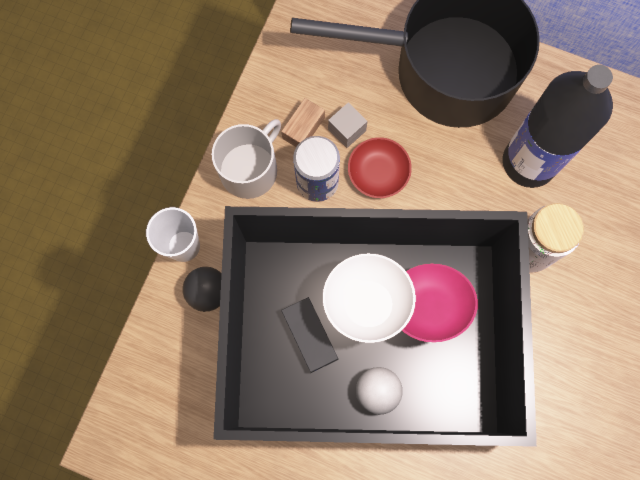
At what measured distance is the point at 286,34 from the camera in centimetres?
124.5

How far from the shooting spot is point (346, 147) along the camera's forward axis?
1.197m

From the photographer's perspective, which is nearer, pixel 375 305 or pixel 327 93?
pixel 375 305

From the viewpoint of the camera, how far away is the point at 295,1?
4.127 feet

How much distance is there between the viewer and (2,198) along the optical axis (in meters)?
2.162

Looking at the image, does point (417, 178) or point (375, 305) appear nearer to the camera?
point (375, 305)

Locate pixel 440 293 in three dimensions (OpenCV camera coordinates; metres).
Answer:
(0.171, 0.076, 1.078)

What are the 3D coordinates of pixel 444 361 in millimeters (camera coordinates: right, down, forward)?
(185, 180, 1124)

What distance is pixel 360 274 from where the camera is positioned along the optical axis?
1.059m

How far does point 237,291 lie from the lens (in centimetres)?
106.5

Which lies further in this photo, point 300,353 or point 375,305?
point 300,353

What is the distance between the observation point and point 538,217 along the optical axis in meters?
1.020

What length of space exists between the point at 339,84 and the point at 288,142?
0.128m

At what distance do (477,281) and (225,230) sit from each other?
0.401m

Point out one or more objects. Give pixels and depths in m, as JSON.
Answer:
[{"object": "cup", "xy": [173, 234], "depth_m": 1.164}, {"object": "can", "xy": [316, 168], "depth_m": 1.066}]

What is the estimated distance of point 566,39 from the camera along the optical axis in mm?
1394

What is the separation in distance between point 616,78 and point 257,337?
2.321 ft

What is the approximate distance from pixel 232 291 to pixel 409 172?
34.6 cm
